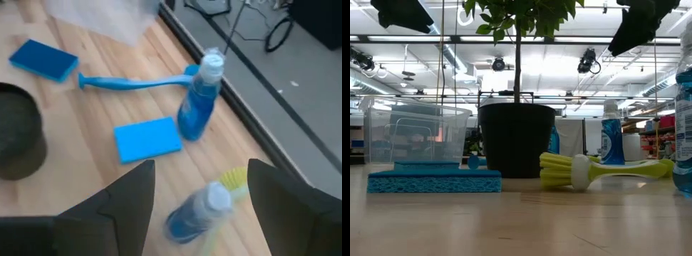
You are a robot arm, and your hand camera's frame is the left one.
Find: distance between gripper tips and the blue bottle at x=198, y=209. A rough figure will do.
12 cm
